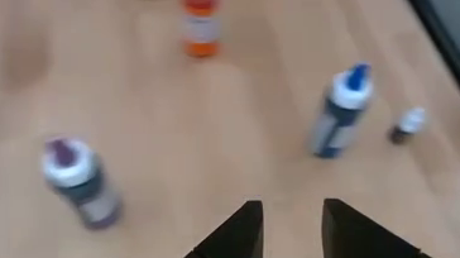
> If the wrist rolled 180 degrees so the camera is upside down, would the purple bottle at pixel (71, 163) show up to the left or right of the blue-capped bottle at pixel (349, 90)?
Right
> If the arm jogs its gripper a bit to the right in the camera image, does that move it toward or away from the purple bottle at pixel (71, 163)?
Away from
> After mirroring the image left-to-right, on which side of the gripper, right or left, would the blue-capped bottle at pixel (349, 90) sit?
Left
